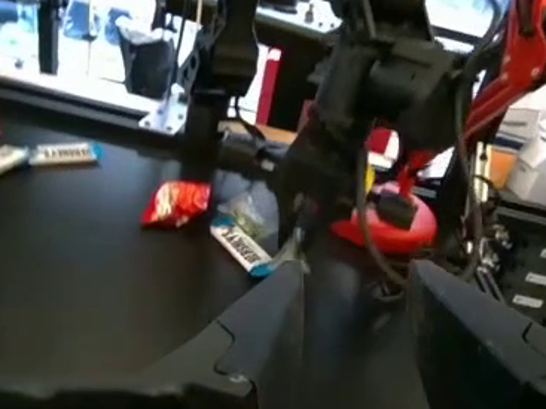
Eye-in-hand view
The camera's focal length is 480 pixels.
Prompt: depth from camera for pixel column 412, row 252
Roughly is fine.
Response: 53 centimetres.

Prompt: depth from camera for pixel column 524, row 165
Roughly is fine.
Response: 318 centimetres.

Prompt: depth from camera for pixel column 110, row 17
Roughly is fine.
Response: 316 centimetres.

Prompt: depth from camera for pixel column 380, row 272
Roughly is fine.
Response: 49 centimetres.

